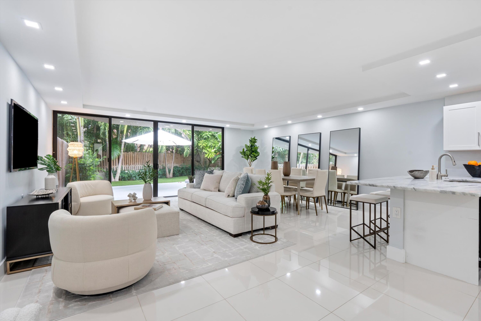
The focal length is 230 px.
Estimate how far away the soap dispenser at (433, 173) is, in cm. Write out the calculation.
Edge pixels: (433, 165), (432, 180)
Real size ≈ 22.7 cm
Size in the image = √((433 − 432)² + (180 − 165)²) = 15 px
Distance from the camera = focal length × real size / size in the image = 230 × 22.7 / 15 = 348.1 cm
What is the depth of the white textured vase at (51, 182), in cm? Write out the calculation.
Edge pixels: (50, 173), (50, 189)
Real size ≈ 22.7 cm
Size in the image = 189 − 173 = 16 px
Distance from the camera = focal length × real size / size in the image = 230 × 22.7 / 16 = 326.3 cm
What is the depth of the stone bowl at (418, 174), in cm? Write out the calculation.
Edge pixels: (407, 172), (429, 172)
Real size ≈ 31.7 cm
Size in the image = 429 − 407 = 22 px
Distance from the camera = focal length × real size / size in the image = 230 × 31.7 / 22 = 331.4 cm
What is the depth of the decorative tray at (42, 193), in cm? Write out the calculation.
Edge pixels: (28, 193), (56, 191)
Real size ≈ 37.0 cm
Size in the image = √((56 − 28)² + (193 − 191)²) = 28 px
Distance from the camera = focal length × real size / size in the image = 230 × 37.0 / 28 = 303.9 cm
